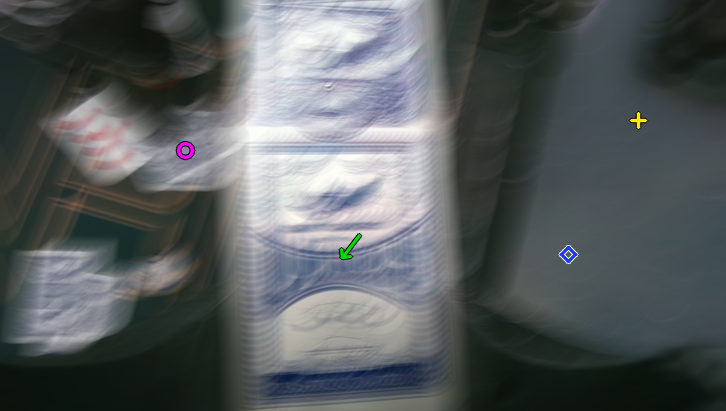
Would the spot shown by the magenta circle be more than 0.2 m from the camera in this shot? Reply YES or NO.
YES
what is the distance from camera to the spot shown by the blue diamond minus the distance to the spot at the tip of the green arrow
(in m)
0.327
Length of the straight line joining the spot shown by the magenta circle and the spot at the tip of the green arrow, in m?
0.346
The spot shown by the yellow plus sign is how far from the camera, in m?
0.475
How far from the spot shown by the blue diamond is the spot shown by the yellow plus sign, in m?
0.208
